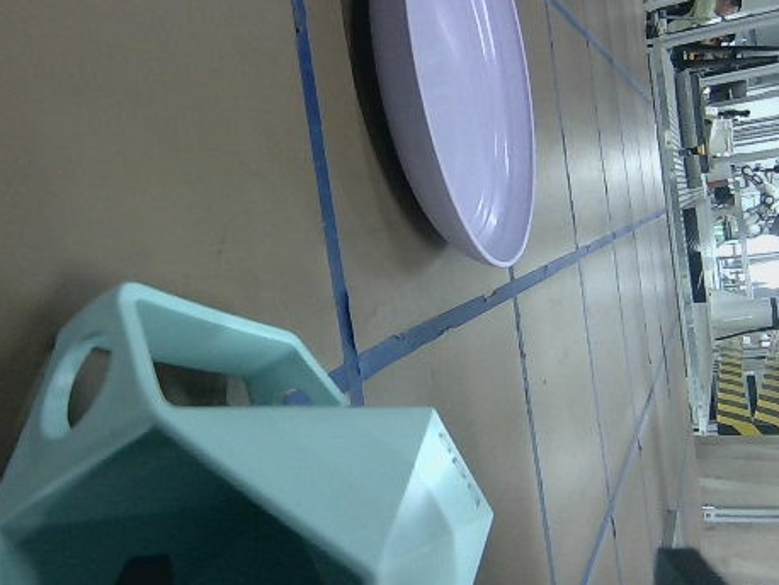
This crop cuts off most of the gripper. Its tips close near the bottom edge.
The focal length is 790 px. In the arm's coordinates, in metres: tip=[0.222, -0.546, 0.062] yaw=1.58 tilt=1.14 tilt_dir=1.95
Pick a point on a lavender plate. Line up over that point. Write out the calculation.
Lavender plate: pixel (443, 14)
Going straight down, the gripper lands at: (409, 568)
Offset right in the image ≈ 0.199 m
Offset up in the image ≈ 0.250 m
Image right, in the arm's axes = (cos(yaw), sin(yaw)) = (cos(1.58), sin(1.58)) = (-0.009, 1.000)
Image up, in the arm's axes = (-sin(yaw), cos(yaw)) = (-1.000, -0.009)
Move = offset right * image right + offset up * image up = 0.199 * (-0.009, 1.000) + 0.250 * (-1.000, -0.009) = (-0.252, 0.197) m
Target = tip + move = (0.222, -0.546) + (-0.252, 0.197) = (-0.030, -0.349) m
Distance to move = sqrt((-0.252)^2 + 0.197^2) = 0.320 m
Lined up before moving (within 0.02 m)? 0.320 >= 0.02, so no
